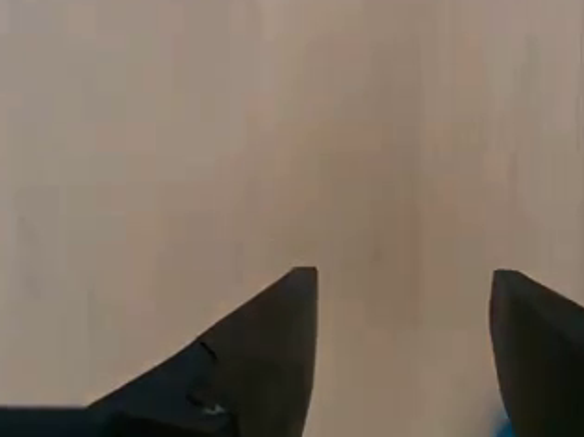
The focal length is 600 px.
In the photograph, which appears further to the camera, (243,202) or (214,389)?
(243,202)

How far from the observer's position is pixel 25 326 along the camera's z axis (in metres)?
0.177

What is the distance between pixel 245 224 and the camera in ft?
0.562

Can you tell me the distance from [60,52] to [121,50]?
0.056ft

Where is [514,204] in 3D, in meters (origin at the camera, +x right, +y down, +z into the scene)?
(0.064, -0.004, 0.167)

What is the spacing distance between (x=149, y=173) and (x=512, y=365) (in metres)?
0.114

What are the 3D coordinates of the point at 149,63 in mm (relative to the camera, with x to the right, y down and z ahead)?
(-39, -43, 169)

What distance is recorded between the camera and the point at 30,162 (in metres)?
0.173

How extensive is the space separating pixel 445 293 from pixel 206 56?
0.095 meters

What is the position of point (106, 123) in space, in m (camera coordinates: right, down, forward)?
(-0.051, -0.027, 0.171)

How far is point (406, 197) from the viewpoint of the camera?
0.168 m

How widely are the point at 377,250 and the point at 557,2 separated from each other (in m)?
0.087

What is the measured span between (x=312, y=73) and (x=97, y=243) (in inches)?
3.04

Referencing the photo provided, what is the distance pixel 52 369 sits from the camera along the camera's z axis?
0.178m

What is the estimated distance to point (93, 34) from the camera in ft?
0.555

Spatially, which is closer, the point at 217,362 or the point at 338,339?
the point at 217,362

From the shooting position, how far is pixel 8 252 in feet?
0.575

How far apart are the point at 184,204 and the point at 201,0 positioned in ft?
0.187

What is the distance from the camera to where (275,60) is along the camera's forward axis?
0.167 m

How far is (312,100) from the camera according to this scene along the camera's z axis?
167mm

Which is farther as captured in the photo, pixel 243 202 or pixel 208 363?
pixel 243 202
